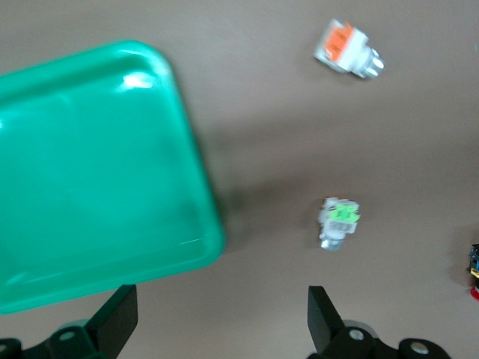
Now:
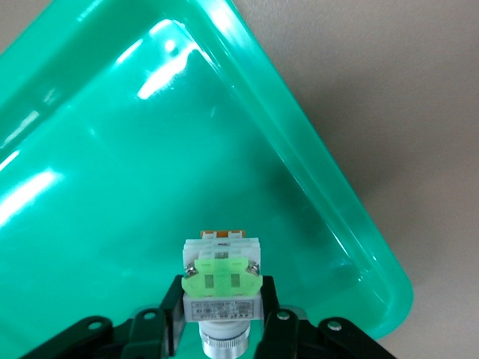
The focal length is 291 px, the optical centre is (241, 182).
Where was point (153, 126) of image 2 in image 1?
[117, 114]
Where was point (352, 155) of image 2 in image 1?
[214, 166]
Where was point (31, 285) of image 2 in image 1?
[3, 180]
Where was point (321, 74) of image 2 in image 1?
[207, 120]
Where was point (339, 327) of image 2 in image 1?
on the gripper
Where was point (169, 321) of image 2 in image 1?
on the gripper
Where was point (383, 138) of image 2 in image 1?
[231, 162]
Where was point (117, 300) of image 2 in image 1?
[56, 208]
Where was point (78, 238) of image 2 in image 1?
[48, 161]
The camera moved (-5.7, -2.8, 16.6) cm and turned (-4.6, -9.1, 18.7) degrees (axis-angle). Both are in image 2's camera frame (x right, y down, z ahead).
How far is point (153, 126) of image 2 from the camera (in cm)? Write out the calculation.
In image 1: (117, 114)
Lens distortion: small
With the camera's turn undone = (117, 114) rotated by (4.6, 9.1, -18.7) degrees = (148, 129)
Parallax in x = 148 - 153 = -5 px, too small to triangulate
Estimated depth ≈ 17.4 cm
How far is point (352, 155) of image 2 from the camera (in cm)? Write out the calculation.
In image 1: (214, 166)
Lens distortion: small
With the camera's turn undone = (214, 166) rotated by (4.6, 9.1, -18.7) degrees = (252, 145)
Parallax in x = 252 - 352 = -100 px
Pixels from centre = 252 - 241 = 11 px
Depth = (focal length × move right - pixels from centre × move ahead) / parallax = (291 × (-5.7) - 11 × 16.6) / (-100) = (-1658.7 - 182.6) / (-100) = -1841.3 / (-100) = 18.4 cm
